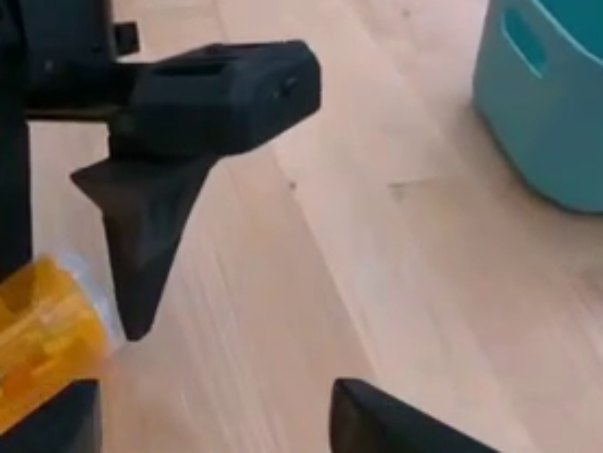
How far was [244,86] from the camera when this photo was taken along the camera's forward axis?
0.574 ft

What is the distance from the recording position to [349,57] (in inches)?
17.68

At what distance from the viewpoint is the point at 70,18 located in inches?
7.98

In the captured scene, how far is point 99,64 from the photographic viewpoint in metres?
0.210

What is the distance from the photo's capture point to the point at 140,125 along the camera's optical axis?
0.604ft

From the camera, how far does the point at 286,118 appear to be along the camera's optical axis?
7.71 inches

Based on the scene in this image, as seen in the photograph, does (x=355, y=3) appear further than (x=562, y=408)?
Yes

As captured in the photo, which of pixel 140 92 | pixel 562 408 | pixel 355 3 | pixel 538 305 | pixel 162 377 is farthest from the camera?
pixel 355 3

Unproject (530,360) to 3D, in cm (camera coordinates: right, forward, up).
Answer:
(8.8, 30.2, -5.4)

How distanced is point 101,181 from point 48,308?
0.066 meters

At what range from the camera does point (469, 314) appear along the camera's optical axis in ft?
1.030

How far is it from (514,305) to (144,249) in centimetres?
17.2

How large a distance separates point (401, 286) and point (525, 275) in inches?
2.25

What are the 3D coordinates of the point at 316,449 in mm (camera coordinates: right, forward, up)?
(5, 254, -80)

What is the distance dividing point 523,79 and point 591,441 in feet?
0.551

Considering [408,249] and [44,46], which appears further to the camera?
[408,249]

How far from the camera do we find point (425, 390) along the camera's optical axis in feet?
0.924

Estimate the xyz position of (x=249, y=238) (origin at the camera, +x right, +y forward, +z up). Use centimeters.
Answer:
(-2.5, 32.5, -0.6)

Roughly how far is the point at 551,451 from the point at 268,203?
157mm

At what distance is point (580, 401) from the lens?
11.47 inches

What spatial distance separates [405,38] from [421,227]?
172 millimetres

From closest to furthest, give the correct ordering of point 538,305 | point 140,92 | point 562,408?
point 140,92 < point 562,408 < point 538,305

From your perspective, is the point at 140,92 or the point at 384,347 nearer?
the point at 140,92
